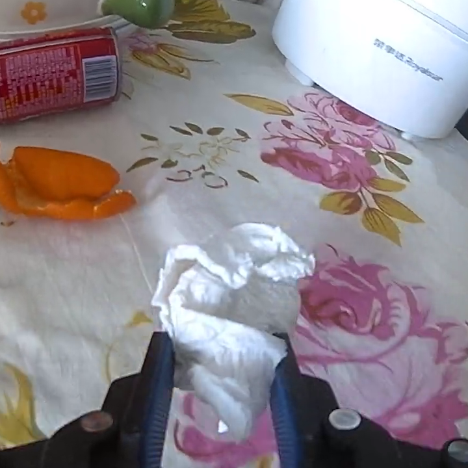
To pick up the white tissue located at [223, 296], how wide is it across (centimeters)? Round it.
I'd say 4 cm.
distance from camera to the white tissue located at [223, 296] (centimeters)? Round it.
Roughly 11 cm.
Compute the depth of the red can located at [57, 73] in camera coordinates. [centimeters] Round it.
20 cm.
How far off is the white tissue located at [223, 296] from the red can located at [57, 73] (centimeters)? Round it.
Roughly 17 cm.
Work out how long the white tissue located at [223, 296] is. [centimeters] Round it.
About 5 cm, I think.
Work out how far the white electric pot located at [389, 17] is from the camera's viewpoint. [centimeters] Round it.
About 24 cm from the camera.
